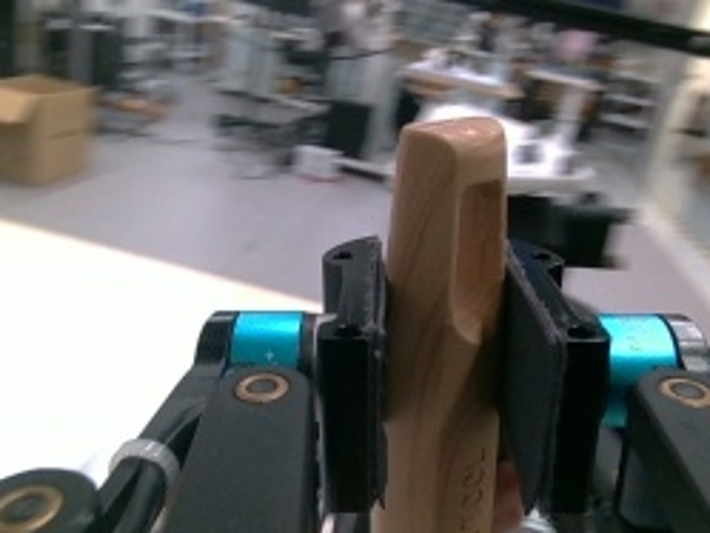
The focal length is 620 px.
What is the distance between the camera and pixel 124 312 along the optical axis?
555 millimetres

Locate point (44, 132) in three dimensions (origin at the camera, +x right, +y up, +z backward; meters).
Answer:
(-1.233, 0.533, -2.488)

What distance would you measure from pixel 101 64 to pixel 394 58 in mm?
1664

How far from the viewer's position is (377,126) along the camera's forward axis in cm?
358.3

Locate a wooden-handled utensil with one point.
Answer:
(443,349)

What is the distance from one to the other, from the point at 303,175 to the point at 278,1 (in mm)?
1049

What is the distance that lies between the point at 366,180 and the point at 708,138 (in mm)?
2845

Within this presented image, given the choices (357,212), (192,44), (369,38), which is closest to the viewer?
(357,212)

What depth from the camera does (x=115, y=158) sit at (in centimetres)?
309.3

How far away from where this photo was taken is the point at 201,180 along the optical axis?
3.03 meters

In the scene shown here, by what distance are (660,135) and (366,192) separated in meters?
2.78

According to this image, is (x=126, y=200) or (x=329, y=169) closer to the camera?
(x=126, y=200)

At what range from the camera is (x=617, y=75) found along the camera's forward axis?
4.90 meters

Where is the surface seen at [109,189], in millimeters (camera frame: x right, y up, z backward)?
(-1048, 330, -2680)

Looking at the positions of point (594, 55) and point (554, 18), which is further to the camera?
point (594, 55)

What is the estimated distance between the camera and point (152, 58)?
446.2 cm

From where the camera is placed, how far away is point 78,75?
3336mm

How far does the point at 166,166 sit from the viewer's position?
3134 millimetres
